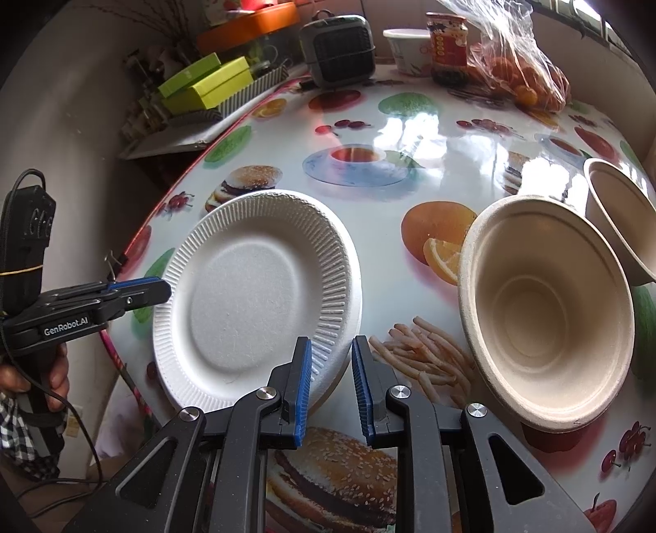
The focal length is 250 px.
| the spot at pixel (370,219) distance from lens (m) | 0.190 |
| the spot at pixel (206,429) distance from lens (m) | 0.064 |
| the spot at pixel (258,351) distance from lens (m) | 0.149 |
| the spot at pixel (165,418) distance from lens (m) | 0.155 |
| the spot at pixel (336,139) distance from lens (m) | 0.257 |
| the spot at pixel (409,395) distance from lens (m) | 0.075 |
